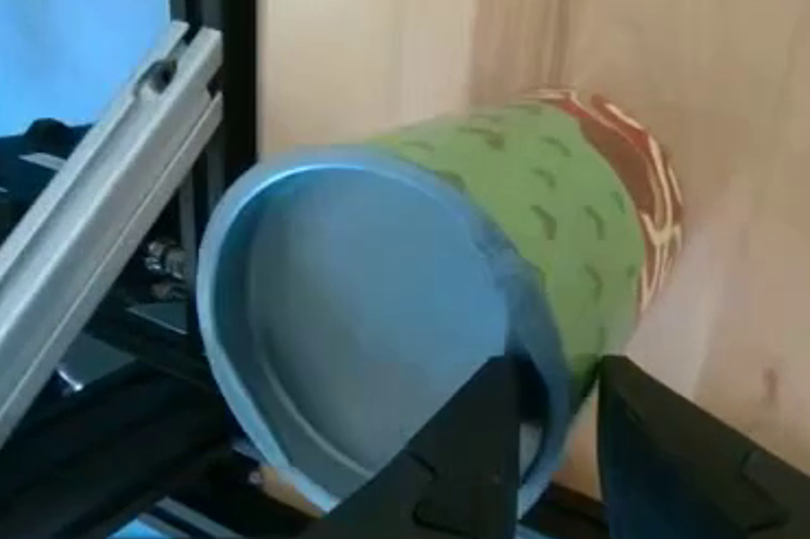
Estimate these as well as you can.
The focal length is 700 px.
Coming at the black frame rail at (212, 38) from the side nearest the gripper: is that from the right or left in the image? Right
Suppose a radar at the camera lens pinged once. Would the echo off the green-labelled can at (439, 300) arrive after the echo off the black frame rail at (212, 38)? No
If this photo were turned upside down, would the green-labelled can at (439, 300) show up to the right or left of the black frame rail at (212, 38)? Left
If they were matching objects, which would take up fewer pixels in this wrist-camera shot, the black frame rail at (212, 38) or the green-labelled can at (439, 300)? The black frame rail
